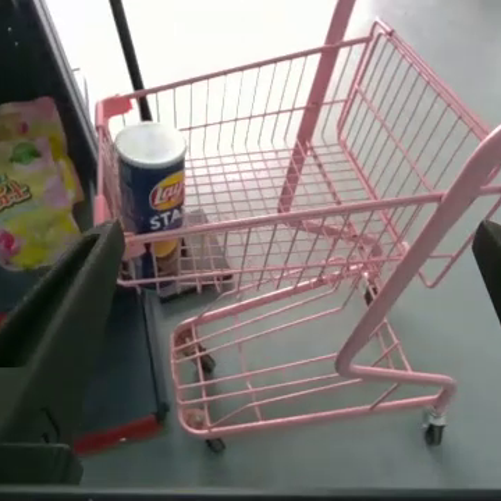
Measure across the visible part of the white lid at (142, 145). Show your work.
True size ≈ 6.7 cm
Edge pixels: (114, 145), (185, 145)
Size in the image = 185 − 114 = 71 px
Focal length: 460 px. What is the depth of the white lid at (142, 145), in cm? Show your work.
Depth = focal length × true size ÷ size in the image = 460 × 6.7 ÷ 71 = 43.4 cm
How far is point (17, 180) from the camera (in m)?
0.65
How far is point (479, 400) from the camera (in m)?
1.09
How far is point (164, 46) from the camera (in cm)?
212.7
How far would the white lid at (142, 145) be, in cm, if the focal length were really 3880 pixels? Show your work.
Depth = focal length × true size ÷ size in the image = 3880 × 6.7 ÷ 71 = 366.1 cm
